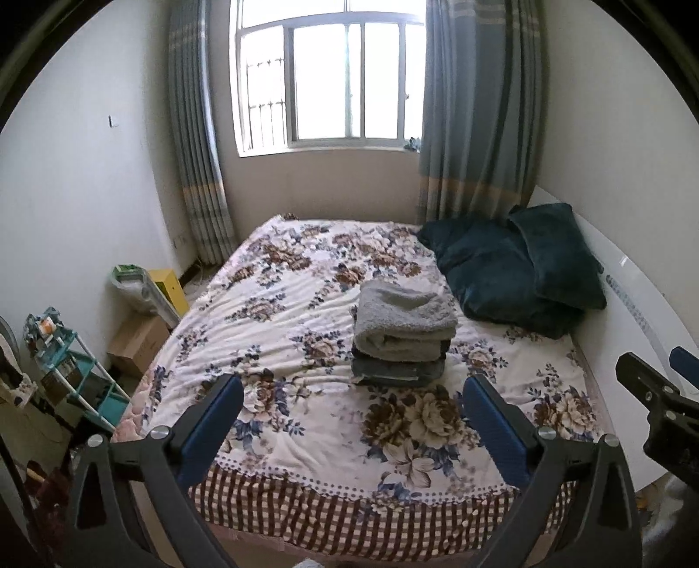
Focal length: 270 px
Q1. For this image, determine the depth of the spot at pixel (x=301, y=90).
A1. Roughly 156.7 centimeters.

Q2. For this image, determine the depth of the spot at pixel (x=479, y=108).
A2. Roughly 127.2 centimeters.

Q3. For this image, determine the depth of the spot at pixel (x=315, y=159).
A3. Roughly 175.0 centimeters.

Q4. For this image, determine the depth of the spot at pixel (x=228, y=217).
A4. Roughly 206.5 centimeters.

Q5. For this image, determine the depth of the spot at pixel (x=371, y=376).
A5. Roughly 76.9 centimeters.

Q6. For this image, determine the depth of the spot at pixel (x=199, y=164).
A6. Roughly 170.5 centimeters.

